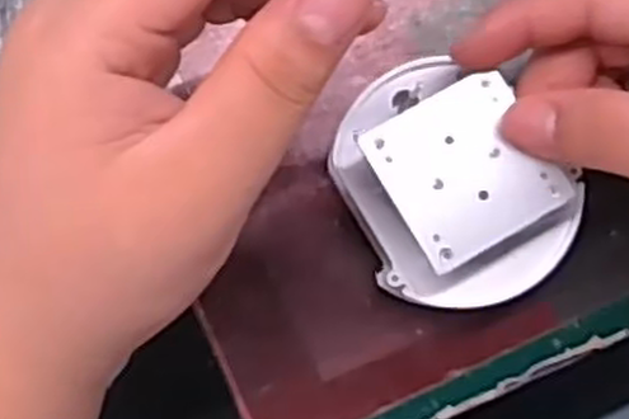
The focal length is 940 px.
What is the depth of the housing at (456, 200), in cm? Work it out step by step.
Edge pixels: (334, 184), (584, 184)
Actual span: about 7.0 cm
Apparent span = 584 - 334 = 250 px
Depth = focal length * actual span / apparent span = 940 * 7.0 / 250 = 26.3 cm
